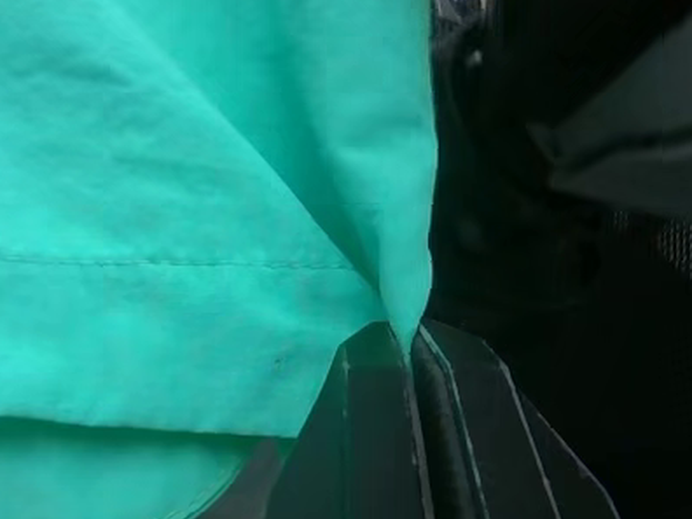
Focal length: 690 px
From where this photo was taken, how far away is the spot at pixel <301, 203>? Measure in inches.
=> Close to 4.1 in.
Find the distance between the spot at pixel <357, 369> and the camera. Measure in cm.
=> That's 7.6 cm.
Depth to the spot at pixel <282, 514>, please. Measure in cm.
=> The depth is 6.2 cm.
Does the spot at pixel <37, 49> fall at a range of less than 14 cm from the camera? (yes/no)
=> Yes.
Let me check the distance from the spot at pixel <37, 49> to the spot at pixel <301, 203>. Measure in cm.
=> About 4.5 cm, straight-line.
